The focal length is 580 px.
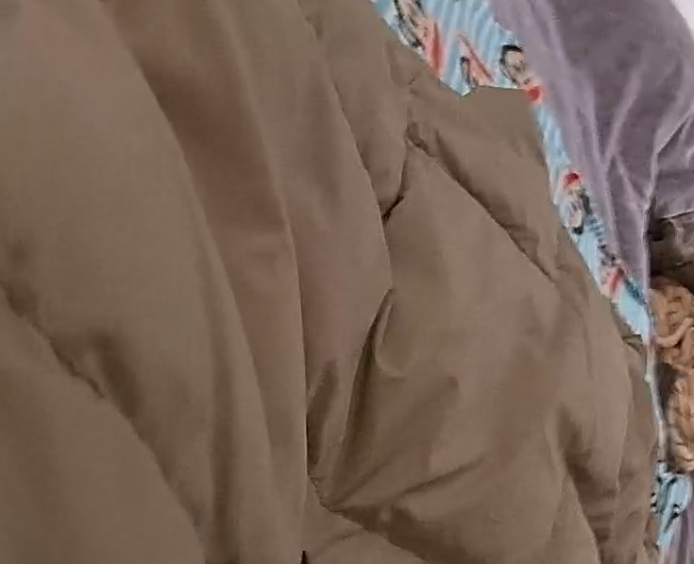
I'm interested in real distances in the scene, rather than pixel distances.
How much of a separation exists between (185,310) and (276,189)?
37mm

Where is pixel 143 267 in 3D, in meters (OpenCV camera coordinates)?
(-0.028, -0.003, 0.079)

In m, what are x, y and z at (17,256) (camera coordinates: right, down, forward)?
(-0.042, -0.005, 0.067)

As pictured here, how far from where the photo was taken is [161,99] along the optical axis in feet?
0.33

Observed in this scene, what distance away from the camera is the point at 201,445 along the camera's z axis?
80mm

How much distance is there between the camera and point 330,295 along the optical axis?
0.411 ft

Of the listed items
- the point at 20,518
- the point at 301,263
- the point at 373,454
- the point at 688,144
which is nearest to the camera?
the point at 20,518

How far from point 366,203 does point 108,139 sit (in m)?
0.07

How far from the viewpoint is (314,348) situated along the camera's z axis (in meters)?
0.12

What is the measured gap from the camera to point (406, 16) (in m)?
0.35

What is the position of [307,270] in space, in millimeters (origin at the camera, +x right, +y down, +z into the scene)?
(-8, -2, 121)

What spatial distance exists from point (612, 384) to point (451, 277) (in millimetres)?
114

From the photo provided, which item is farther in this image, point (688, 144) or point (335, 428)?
point (688, 144)

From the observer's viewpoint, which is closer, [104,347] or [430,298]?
[104,347]

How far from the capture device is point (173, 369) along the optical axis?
0.08 m

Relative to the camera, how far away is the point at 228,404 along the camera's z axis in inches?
3.34

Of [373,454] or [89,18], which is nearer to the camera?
[89,18]

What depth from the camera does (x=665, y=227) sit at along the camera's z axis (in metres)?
0.90

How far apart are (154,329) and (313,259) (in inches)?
1.97

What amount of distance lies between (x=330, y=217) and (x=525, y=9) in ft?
2.41

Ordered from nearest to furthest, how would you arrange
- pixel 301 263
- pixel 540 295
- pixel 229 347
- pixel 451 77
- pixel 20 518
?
1. pixel 20 518
2. pixel 229 347
3. pixel 301 263
4. pixel 540 295
5. pixel 451 77

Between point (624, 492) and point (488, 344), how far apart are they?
149mm

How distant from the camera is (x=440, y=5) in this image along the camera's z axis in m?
0.42
